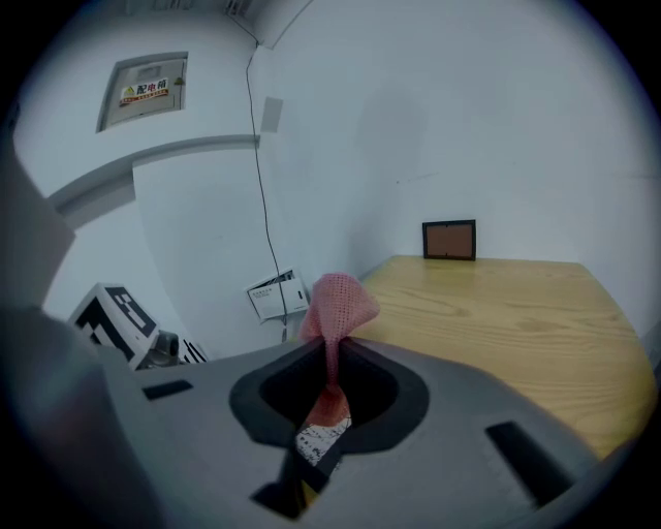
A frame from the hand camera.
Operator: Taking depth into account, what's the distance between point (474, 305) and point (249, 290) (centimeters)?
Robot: Just about 86.8 cm.
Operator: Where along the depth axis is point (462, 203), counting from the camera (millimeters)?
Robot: Maybe 321 mm.
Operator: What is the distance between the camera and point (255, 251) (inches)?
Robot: It's roughly 30.2 in from the lens.
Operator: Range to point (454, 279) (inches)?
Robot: 11.8 in from the camera.
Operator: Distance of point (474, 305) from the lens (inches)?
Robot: Around 8.3 in.
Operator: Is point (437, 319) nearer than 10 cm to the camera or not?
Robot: nope
